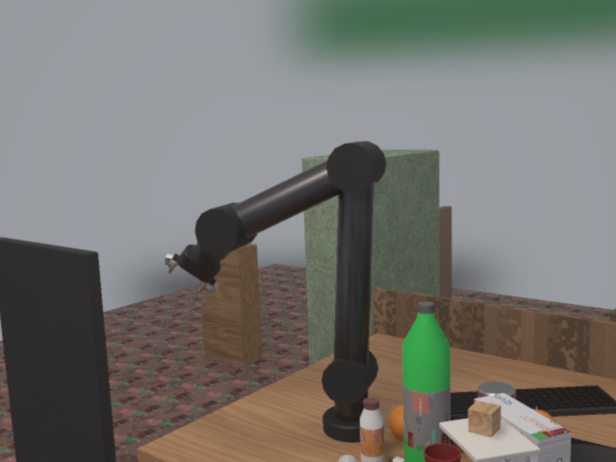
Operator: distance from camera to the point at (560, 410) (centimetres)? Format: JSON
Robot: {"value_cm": 150}
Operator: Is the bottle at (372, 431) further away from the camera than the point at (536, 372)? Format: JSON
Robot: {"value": false}
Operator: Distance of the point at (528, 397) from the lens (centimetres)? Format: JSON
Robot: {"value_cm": 157}
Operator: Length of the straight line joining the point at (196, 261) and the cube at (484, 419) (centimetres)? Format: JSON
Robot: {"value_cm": 72}
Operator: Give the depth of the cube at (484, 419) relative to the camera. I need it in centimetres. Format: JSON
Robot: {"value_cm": 94}
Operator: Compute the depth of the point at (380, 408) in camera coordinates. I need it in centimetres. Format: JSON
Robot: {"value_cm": 157}
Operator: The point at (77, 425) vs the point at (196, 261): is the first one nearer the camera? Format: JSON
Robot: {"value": false}
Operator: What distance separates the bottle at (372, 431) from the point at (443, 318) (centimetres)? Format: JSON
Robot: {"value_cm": 72}
